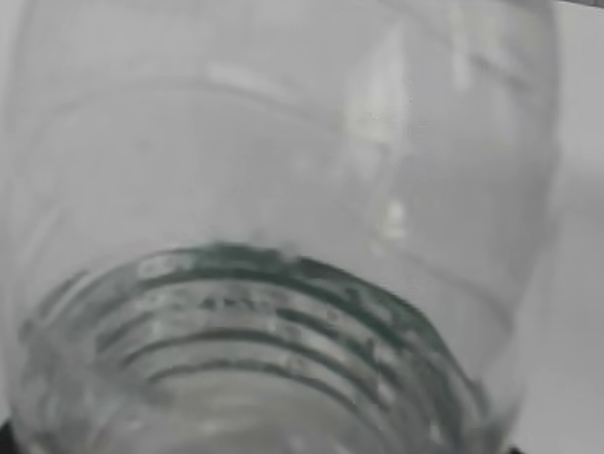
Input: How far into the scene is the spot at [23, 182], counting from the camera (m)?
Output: 0.281 m
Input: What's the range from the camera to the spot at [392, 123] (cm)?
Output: 35.0 cm
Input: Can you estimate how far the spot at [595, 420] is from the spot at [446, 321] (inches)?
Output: 1.9 in
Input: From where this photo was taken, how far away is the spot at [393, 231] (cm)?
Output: 28.1 cm
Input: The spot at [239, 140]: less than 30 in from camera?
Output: yes
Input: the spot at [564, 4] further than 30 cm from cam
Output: yes
